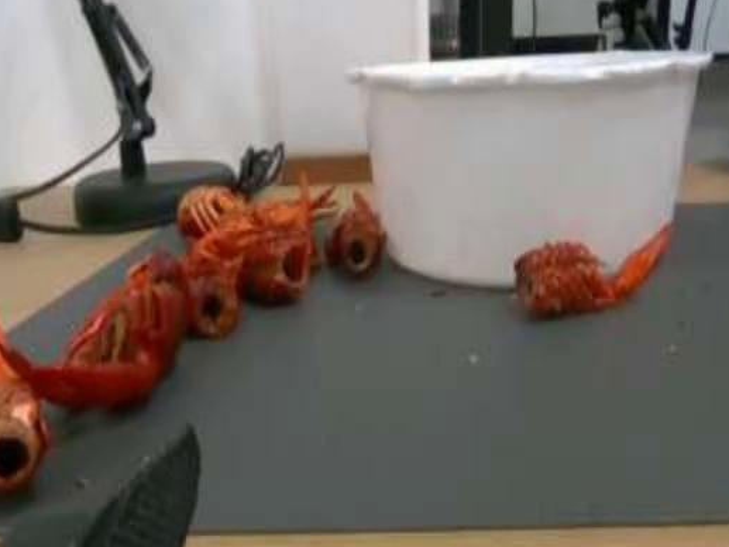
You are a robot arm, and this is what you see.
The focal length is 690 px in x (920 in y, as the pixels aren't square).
Does the camera see the spot at pixel column 423, row 344 at a greater distance than the spot at pixel column 282, row 312? -> no
Nearer to camera: the spot at pixel column 512, row 330, or the spot at pixel column 387, row 440? -> spot at pixel column 387, row 440
farther from camera: the spot at pixel column 164, row 396 or the spot at pixel column 645, row 264? -> spot at pixel column 645, row 264
depth from camera for the spot at pixel column 102, row 279
Answer in metres. -> 0.469
Find the distance between the spot at pixel column 387, row 440 and the spot at pixel column 512, row 330. Answer in metres. -> 0.105
